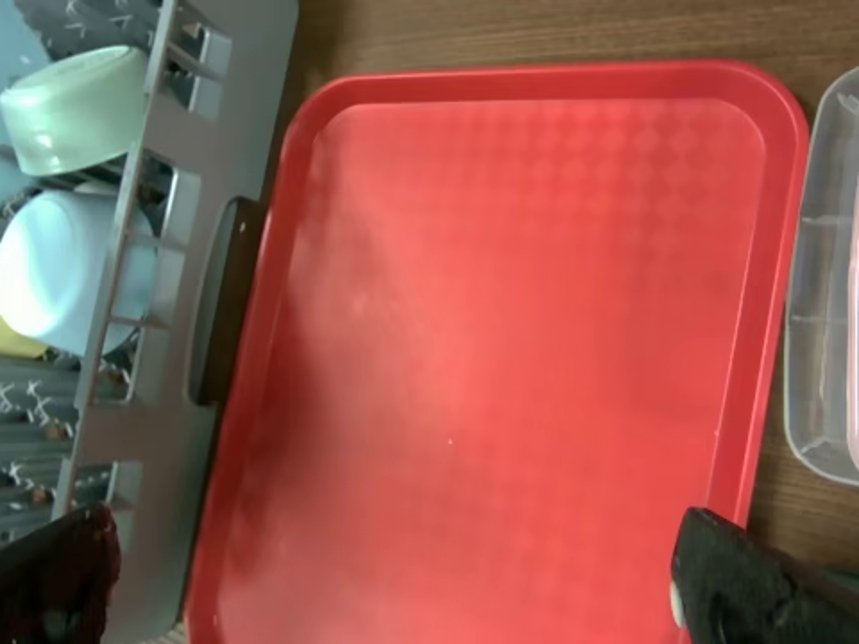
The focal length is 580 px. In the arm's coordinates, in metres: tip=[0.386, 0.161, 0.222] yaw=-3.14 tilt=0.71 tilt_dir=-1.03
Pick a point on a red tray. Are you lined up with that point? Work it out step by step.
Red tray: at (498, 399)
Where the gripper would land if lowered straight down: (576, 455)
Offset right in the picture ≈ -0.041 m
Offset up in the picture ≈ 0.029 m
Picture right, in the arm's axes = (cos(yaw), sin(yaw)) = (cos(-3.14), sin(-3.14)) = (-1.000, -0.002)
Picture up, in the arm's axes = (-sin(yaw), cos(yaw)) = (0.002, -1.000)
Move = offset right * picture right + offset up * picture up = -0.041 * (-1.000, -0.002) + 0.029 * (0.002, -1.000) = (0.041, -0.029) m
New position = tip + move = (0.386, 0.161) + (0.041, -0.029) = (0.427, 0.132) m
Length of the move = sqrt(0.041^2 + (-0.029)^2) = 0.050 m
Lined up (within 0.02 m)? 0.050 >= 0.02, so no
